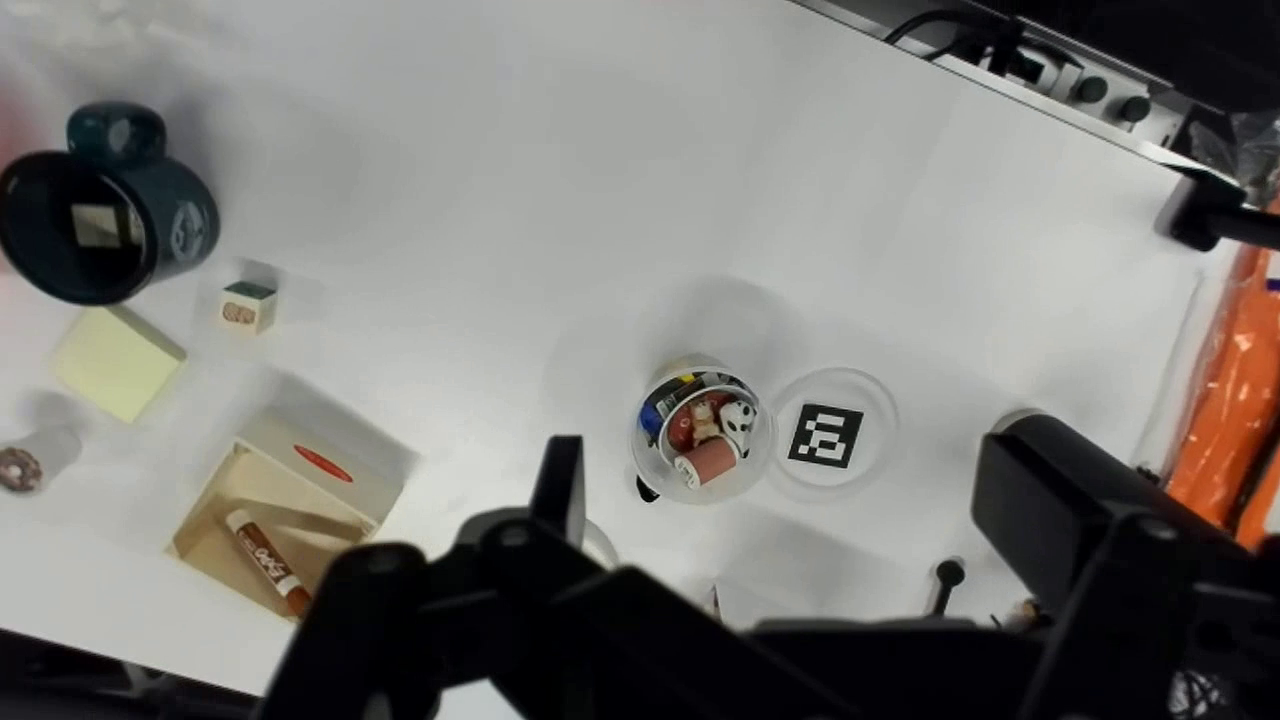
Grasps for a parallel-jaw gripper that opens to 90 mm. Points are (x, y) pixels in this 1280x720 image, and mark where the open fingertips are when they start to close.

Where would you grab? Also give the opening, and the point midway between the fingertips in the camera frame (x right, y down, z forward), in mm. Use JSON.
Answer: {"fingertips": [[239, 344], [265, 265]], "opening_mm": 73, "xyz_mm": [-317, -48, 593]}

